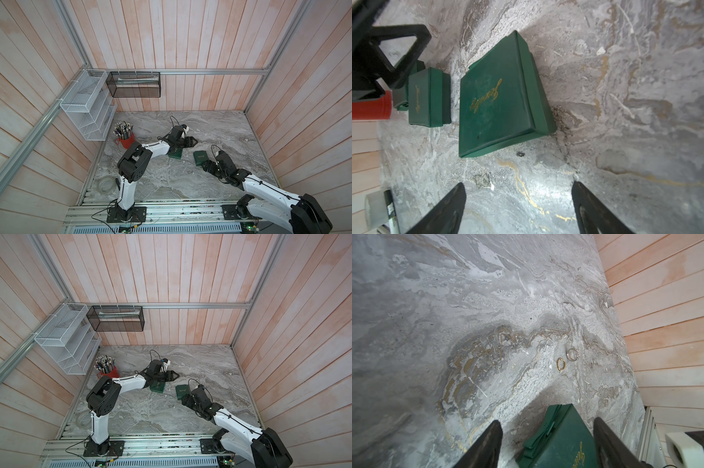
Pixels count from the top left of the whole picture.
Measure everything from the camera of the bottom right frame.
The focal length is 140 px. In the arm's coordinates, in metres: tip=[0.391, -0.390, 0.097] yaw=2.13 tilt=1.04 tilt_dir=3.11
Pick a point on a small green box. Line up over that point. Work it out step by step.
Small green box: pixel (558, 442)
Where the gripper would land: (496, 415)
Offset right in the image ≈ 0.058 m
Offset up in the image ≈ -0.028 m
Image right, in the arm's axes = (cos(yaw), sin(yaw)) = (cos(2.13), sin(2.13)) = (-0.531, 0.848)
Image up, in the arm's axes = (-sin(yaw), cos(yaw)) = (-0.848, -0.531)
Move = offset right × image right + offset up × image up = 0.058 × (-0.531, 0.848) + (-0.028) × (-0.848, -0.531) = (-0.007, 0.064) m
Target = tip + move = (0.391, -0.390) + (-0.007, 0.064) = (0.384, -0.326) m
Distance to move = √((-0.007)² + 0.064²) = 0.064 m
Lined up before the move (within 0.02 m)? 0.064 ≥ 0.02, so no
